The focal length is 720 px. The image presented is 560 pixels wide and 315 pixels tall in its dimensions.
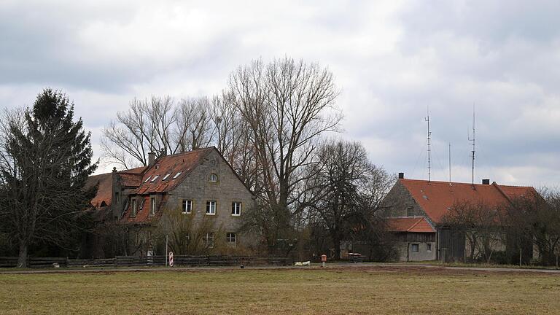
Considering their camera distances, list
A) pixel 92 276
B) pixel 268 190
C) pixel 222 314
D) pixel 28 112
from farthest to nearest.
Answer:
1. pixel 268 190
2. pixel 28 112
3. pixel 92 276
4. pixel 222 314

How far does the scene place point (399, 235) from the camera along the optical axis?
6806 cm

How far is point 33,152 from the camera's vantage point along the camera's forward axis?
4631cm

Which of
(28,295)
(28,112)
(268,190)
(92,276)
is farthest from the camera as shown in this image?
(268,190)

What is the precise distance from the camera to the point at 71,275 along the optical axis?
120 ft

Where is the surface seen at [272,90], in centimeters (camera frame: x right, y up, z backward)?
(-68, 591, -6334)

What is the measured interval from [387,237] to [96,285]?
40.4 metres

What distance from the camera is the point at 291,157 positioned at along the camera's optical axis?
63062 mm

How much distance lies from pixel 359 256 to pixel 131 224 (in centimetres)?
1943

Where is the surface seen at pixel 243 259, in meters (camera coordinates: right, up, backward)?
(-2.49, -7.01, -49.31)

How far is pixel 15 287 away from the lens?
87.4 feet

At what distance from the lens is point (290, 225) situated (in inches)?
2195

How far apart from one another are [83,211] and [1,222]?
287 inches

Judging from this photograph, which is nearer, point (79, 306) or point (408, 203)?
point (79, 306)

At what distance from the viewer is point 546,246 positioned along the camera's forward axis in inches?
2047

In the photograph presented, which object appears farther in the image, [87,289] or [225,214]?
[225,214]

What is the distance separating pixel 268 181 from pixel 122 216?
1272 centimetres

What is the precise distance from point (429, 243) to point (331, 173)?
13197 mm

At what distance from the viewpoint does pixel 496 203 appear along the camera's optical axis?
76000 mm

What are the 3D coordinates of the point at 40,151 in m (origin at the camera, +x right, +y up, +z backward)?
(-15.53, 0.40, -46.38)

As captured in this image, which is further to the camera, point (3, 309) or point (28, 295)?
point (28, 295)

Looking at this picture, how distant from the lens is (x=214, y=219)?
56531 mm

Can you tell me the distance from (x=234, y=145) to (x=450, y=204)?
23.2m
